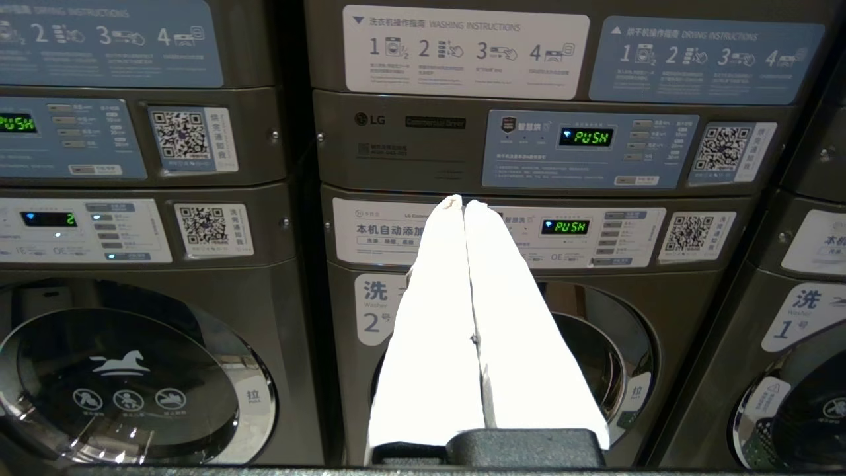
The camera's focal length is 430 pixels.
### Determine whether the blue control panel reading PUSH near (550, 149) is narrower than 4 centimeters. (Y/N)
N

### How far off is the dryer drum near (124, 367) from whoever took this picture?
76.7 centimeters

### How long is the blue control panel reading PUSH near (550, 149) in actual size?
28.0 centimeters

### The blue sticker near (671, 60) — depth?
52.5 centimeters

